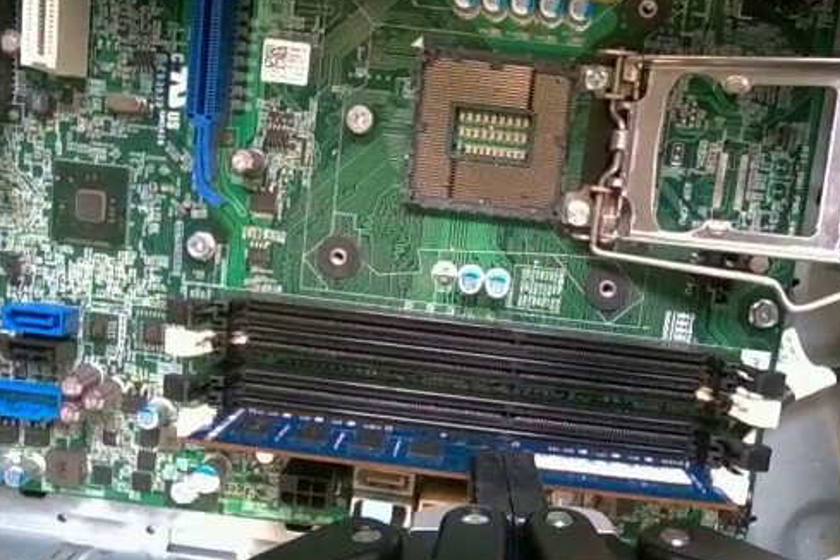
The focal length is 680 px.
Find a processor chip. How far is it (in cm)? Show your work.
Position in the image: (492, 124)
Edge pixels: (482, 213), (500, 61)
Apparent size = sqrt((500 - 482)^2 + (213 - 61)^2) = 153 px
Physical size ≈ 4.0 cm
Depth = focal length * physical size / apparent size = 680 * 4.0 / 153 = 17.8 cm
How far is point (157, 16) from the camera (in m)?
0.182
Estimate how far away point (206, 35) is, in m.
0.176
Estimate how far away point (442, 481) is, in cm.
18.6
